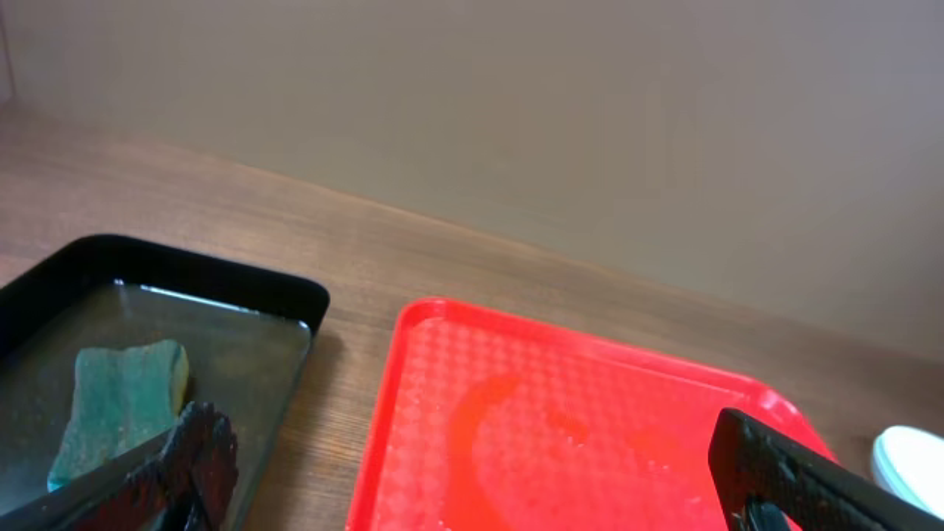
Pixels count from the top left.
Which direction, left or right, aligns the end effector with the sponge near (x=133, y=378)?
Left!

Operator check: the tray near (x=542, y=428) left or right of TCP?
Right, that's it.

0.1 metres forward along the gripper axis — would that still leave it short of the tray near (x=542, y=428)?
yes

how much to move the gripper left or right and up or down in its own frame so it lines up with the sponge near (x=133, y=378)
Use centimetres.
It's 19.7 centimetres left and 10.8 centimetres down.

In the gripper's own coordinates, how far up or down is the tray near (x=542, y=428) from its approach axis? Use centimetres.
Go 20.6 centimetres down.

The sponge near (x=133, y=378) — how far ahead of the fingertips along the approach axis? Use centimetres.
Something like 14.8 centimetres.

